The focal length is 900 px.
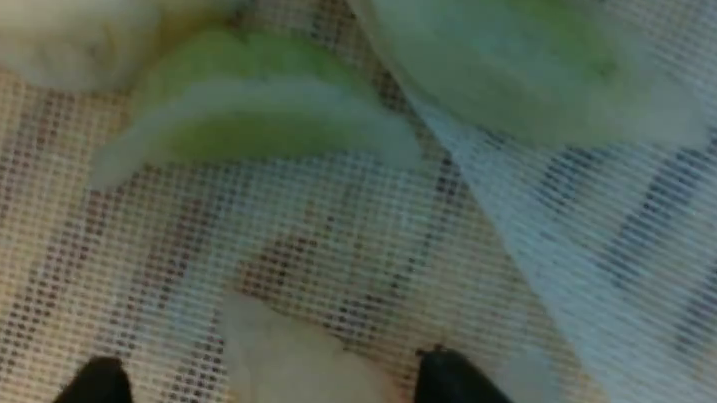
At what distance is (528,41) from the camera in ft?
0.390

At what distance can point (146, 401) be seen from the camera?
0.448ft

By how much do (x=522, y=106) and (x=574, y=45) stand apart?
1.0 cm

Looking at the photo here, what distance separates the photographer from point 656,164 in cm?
13.1

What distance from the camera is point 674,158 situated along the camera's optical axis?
5.18 inches

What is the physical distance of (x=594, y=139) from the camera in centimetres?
12.8

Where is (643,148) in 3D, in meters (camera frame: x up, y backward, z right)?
(0.007, -0.131, 0.039)

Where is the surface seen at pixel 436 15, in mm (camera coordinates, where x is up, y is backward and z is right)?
(23, -115, 10)

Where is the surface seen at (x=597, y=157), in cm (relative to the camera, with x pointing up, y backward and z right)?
(0.6, -13.1, 3.3)

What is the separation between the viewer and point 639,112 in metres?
0.127

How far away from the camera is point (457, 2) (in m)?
0.115

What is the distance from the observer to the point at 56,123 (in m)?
0.135

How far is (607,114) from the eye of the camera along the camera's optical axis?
0.411 feet
